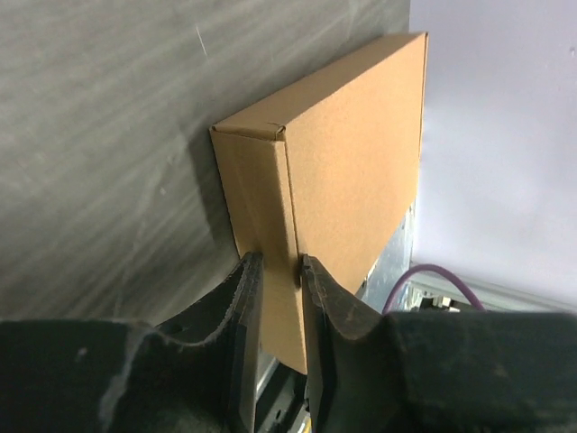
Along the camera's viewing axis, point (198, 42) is eleven centimetres out.
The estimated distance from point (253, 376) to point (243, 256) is five centimetres.
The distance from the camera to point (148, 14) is ten centimetres.
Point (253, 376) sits eleven centimetres from the camera.
